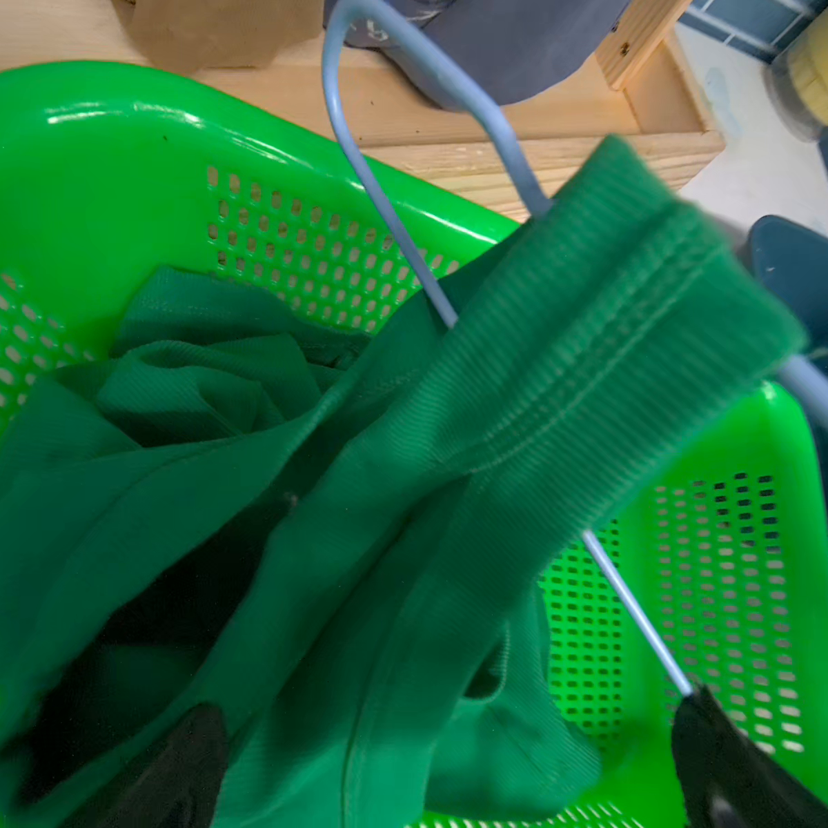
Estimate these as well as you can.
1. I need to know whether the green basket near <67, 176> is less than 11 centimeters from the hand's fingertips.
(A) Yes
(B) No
(B) No
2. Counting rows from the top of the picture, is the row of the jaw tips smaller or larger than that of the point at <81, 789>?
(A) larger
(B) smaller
(B) smaller
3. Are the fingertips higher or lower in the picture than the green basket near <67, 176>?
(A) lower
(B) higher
(A) lower
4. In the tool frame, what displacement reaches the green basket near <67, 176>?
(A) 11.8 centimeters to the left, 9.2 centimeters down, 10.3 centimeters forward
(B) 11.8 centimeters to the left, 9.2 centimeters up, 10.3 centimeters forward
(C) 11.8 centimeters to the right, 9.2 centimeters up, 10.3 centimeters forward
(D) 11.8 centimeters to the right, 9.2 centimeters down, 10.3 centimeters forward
(B) 11.8 centimeters to the left, 9.2 centimeters up, 10.3 centimeters forward
